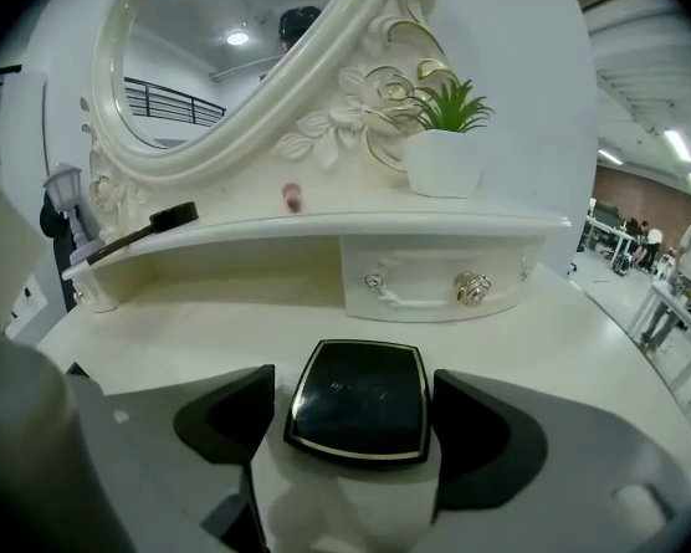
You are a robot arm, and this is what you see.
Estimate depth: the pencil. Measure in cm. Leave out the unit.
not found

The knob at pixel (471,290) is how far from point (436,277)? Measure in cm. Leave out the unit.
2.4

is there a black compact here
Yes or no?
yes

